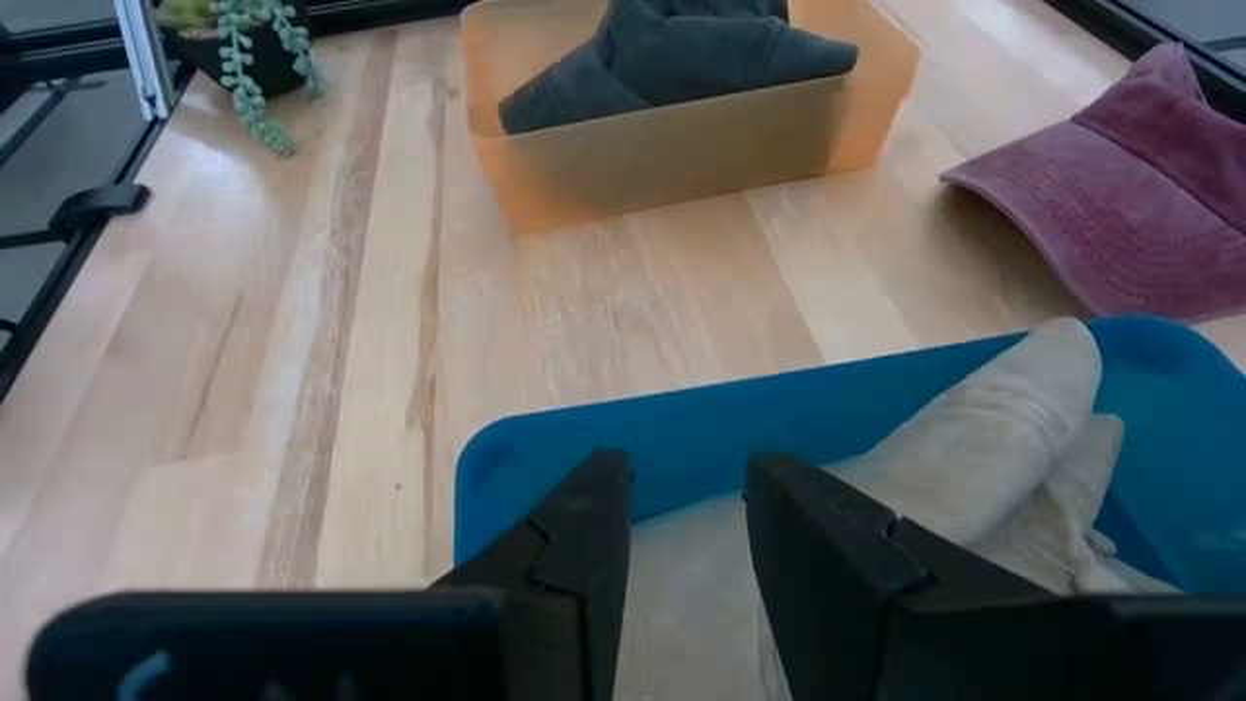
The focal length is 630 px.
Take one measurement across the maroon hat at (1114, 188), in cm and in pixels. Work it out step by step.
Physical size ≈ 12.2 cm
Edges: (1072, 117), (1192, 318)
Size in pixels = √((1192 − 1072)² + (318 − 117)²) = 234 px
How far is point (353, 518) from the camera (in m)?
0.269
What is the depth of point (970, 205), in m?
0.361
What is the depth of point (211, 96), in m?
0.533
